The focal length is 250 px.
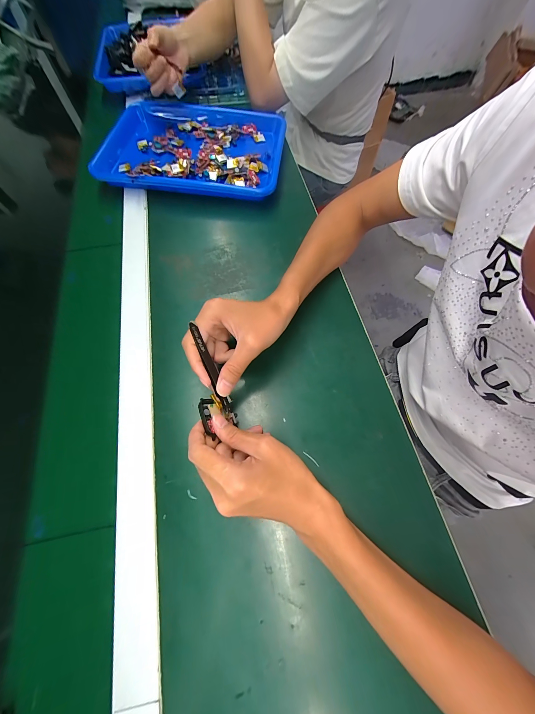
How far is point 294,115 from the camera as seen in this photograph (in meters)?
0.740

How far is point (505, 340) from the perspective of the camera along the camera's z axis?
0.213 m

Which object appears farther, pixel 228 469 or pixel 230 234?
pixel 230 234

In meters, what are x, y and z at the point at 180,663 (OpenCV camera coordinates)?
(-0.078, 0.275, 0.226)

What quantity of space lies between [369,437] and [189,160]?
1.839 ft

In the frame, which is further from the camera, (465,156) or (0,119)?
(0,119)

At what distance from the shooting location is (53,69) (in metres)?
1.015

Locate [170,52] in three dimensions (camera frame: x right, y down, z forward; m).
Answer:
(-0.193, -0.605, 0.501)

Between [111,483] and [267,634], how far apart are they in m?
0.507

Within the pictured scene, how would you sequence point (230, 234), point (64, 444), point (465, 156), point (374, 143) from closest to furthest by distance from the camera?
point (465, 156), point (230, 234), point (64, 444), point (374, 143)

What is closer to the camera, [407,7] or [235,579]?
[235,579]

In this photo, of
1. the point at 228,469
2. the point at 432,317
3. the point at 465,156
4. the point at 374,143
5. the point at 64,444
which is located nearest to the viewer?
the point at 228,469

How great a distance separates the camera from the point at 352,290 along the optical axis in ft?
4.046

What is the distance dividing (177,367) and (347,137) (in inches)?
31.94

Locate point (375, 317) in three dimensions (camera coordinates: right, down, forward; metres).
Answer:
(0.508, -0.187, 1.187)

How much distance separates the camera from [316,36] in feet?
1.497

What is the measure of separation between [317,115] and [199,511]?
36.29 inches

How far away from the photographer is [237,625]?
0.236 meters

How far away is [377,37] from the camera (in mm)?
483

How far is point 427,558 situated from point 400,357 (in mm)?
333

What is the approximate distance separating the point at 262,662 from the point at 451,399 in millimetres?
355

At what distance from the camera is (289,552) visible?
256 millimetres

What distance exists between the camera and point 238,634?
234 millimetres
